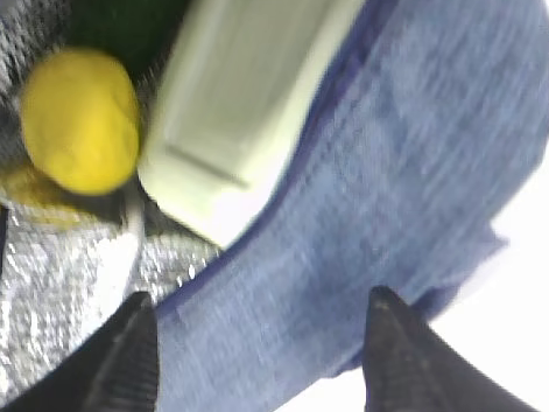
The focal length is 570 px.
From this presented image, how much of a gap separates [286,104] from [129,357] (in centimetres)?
13.4

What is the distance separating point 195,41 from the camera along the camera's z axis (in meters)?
0.234

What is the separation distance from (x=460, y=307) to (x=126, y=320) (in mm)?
181

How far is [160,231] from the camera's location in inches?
9.42

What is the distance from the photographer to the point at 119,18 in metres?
0.244

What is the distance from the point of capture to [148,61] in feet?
0.833

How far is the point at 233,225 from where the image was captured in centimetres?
22.4

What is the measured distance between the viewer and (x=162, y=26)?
247mm

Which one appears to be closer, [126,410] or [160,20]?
[126,410]

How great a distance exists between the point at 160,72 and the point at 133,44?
16 mm

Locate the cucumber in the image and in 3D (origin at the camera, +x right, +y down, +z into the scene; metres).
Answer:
(136,2), at (-0.058, -0.086, 0.241)

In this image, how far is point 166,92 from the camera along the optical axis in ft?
0.777

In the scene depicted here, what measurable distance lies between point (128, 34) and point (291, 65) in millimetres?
80

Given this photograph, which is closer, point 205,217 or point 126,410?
point 126,410

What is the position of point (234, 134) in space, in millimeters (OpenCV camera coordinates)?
(-15, -28, 221)

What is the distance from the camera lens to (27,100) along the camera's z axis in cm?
22.0

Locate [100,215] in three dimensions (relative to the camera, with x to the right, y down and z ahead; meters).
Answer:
(-0.072, 0.004, 0.235)
